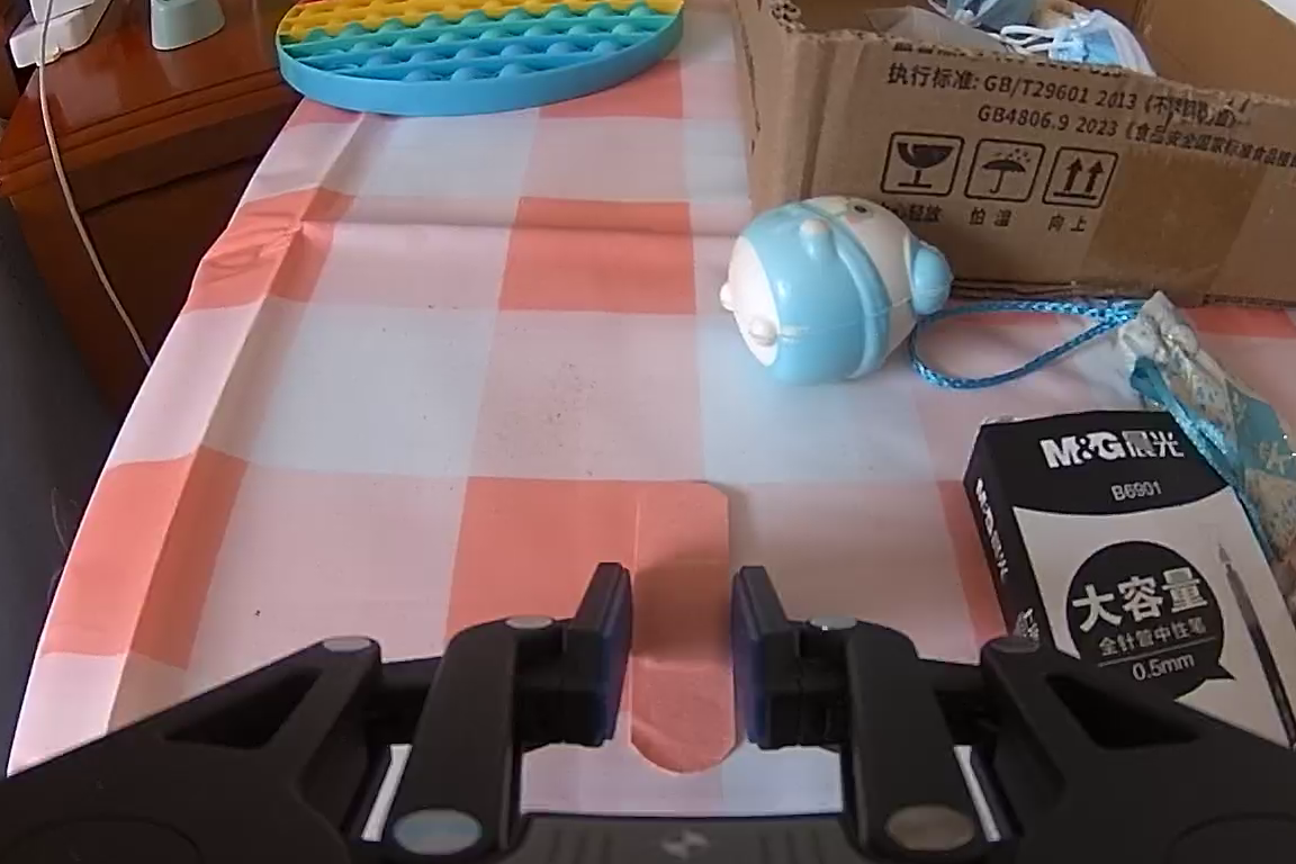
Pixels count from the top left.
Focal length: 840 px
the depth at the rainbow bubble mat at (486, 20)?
34.0cm

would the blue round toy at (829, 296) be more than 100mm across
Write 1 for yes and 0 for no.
0

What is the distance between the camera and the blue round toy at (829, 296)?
18.7cm

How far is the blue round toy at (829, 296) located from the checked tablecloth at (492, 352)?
9.0cm

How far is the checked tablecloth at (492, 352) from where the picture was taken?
21.8cm

